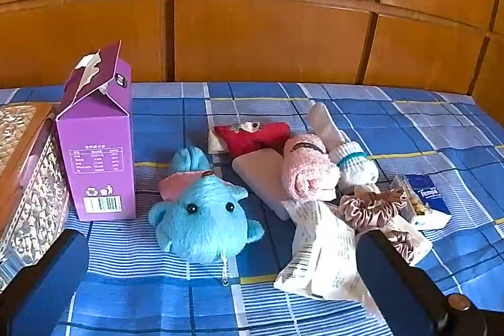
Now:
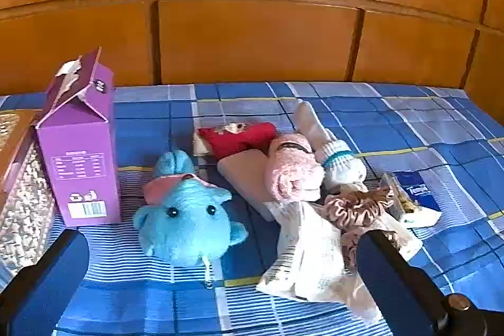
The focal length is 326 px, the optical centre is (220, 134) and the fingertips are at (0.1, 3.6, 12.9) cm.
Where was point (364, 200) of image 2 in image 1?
[378, 201]
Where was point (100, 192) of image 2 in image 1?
[116, 187]
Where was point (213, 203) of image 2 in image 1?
[232, 201]
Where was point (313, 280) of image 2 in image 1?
[328, 278]
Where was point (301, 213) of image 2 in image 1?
[317, 212]
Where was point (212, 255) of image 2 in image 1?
[229, 252]
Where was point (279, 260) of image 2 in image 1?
[296, 258]
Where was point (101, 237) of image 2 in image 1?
[116, 233]
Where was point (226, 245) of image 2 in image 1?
[243, 242]
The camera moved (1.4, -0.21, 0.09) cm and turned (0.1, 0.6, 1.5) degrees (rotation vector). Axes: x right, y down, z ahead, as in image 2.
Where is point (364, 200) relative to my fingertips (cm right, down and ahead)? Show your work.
Match in image 1: (378, 201)
Lens distortion: too large to triangulate
Depth by eye ≈ 28.6 cm
Right of the camera ≈ 13.8 cm
Down from the camera ≈ 6.3 cm
Offset = (right, down, depth) - fingertips = (13.8, 6.3, 28.6) - (0.1, 3.6, 12.9) = (13.7, 2.7, 15.7) cm
Is that point where the fingertips would close? no
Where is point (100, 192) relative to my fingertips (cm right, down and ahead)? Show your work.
Match in image 1: (116, 187)
Lens distortion: too large to triangulate
Depth by eye ≈ 27.4 cm
Right of the camera ≈ -10.7 cm
Down from the camera ≈ 5.2 cm
Offset = (right, down, depth) - fingertips = (-10.7, 5.2, 27.4) - (0.1, 3.6, 12.9) = (-10.8, 1.6, 14.5) cm
Is that point where the fingertips would close? no
